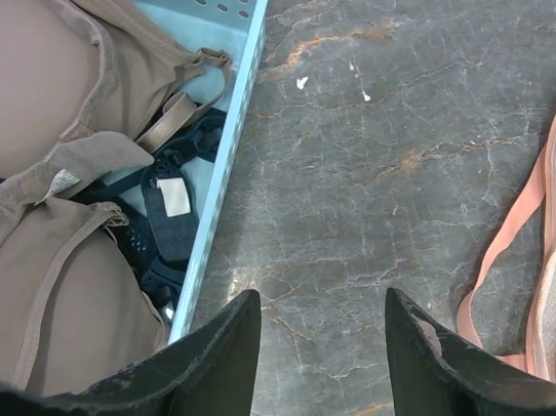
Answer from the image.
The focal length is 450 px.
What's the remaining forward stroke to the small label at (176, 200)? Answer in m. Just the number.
0.122
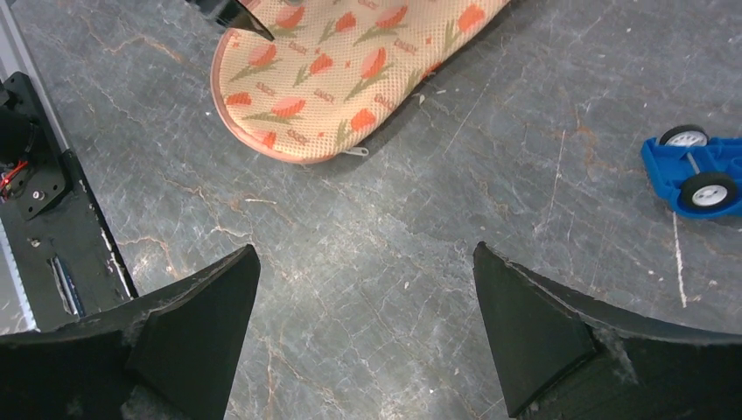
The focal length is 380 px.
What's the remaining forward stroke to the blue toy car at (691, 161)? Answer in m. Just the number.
0.092
